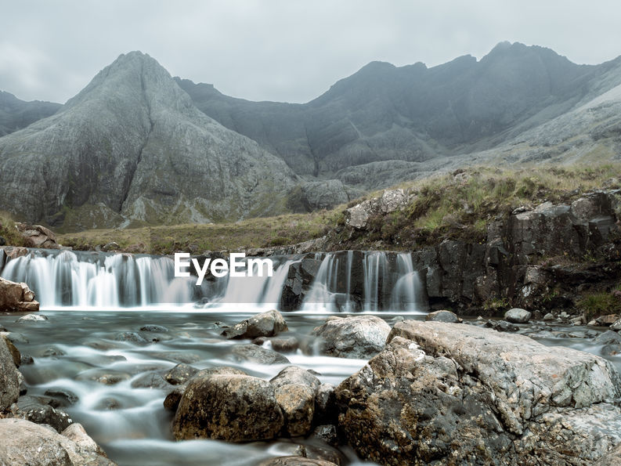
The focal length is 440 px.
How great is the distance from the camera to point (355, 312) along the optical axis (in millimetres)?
18717

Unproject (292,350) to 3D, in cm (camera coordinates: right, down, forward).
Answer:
(-40, 261, 962)

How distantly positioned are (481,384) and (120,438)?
433 cm

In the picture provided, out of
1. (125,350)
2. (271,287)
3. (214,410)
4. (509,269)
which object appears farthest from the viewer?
(271,287)

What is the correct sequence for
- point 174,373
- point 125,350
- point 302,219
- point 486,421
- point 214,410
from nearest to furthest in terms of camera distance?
point 486,421
point 214,410
point 174,373
point 125,350
point 302,219

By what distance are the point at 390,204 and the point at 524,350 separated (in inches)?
755

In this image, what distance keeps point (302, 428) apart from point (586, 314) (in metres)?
11.5

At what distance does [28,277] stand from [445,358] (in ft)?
64.8

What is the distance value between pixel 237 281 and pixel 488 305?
11635 mm

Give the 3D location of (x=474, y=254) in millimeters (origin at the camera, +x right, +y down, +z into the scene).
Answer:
(6260, 866, 17082)

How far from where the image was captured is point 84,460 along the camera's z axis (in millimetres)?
3804

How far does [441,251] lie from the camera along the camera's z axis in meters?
17.9

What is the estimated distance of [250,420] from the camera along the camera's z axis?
16.8 feet

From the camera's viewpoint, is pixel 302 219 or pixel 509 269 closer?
pixel 509 269

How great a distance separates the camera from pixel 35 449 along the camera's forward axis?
300 centimetres

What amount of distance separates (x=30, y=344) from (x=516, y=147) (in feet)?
256

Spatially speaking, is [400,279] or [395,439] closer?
[395,439]

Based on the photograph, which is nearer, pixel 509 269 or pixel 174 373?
pixel 174 373

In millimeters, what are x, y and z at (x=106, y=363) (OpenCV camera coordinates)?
(-3723, 2398, 7852)

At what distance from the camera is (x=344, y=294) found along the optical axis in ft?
62.6

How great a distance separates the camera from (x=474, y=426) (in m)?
4.49

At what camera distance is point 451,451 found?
4.44 m

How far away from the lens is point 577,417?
427cm
